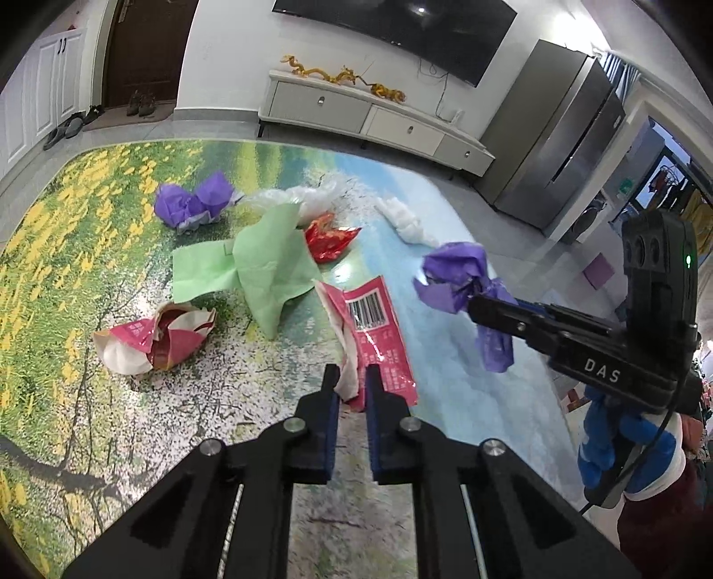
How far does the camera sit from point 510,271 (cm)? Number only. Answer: 142.5
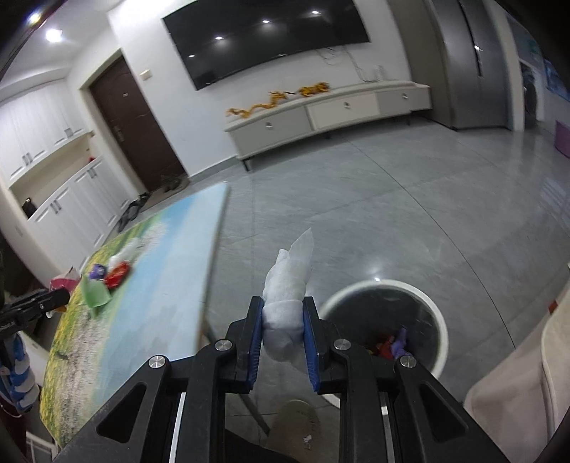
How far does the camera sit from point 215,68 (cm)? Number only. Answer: 125.7
